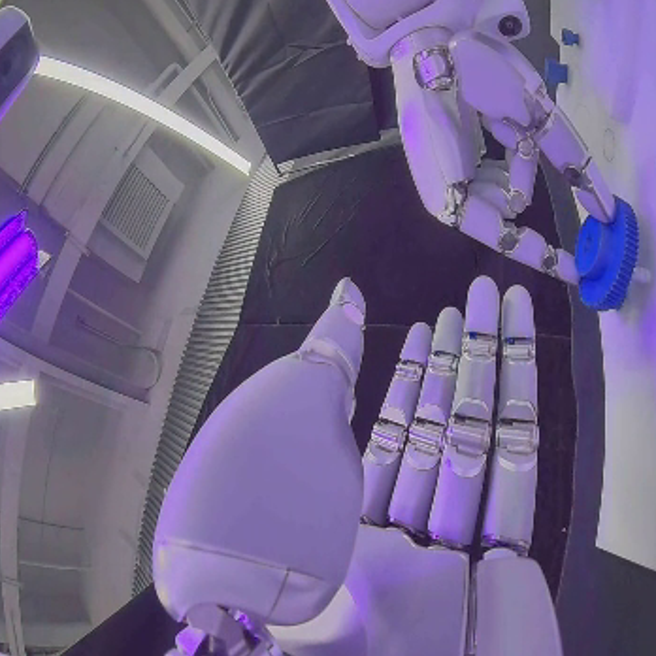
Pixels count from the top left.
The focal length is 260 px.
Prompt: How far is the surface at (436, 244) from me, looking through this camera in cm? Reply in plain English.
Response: Around 79.1 centimeters.

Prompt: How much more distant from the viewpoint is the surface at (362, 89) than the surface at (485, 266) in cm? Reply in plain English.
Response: Around 31.0 centimeters, I think.

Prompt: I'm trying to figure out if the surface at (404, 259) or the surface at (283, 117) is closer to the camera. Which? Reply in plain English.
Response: Looks like the surface at (404, 259).

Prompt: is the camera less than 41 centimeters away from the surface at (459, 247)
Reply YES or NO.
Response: NO

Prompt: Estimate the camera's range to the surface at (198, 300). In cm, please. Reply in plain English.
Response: Approximately 156.0 centimeters.

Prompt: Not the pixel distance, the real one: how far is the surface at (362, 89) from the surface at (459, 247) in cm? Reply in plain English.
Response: The distance is about 74.0 centimeters.

